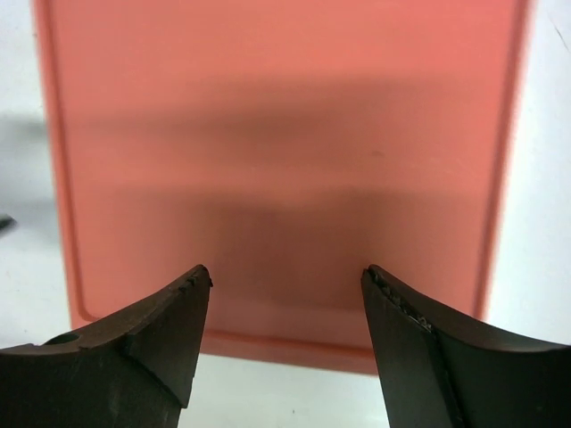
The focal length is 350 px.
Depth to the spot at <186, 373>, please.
The camera is 11.3 centimetres from the spot at <186, 373>.
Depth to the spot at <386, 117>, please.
The camera is 14.2 centimetres from the spot at <386, 117>.
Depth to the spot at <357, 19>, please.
The camera is 13.3 centimetres from the spot at <357, 19>.
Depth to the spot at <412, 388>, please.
The camera is 9.2 centimetres from the spot at <412, 388>.
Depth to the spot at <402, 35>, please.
The camera is 13.1 centimetres from the spot at <402, 35>.
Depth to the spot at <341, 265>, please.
The camera is 15.1 centimetres from the spot at <341, 265>.
